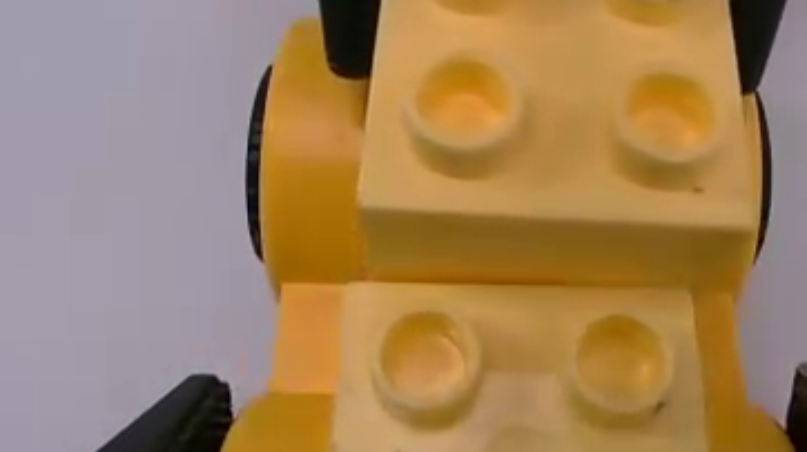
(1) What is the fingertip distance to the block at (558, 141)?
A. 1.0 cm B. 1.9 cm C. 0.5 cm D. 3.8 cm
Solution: D
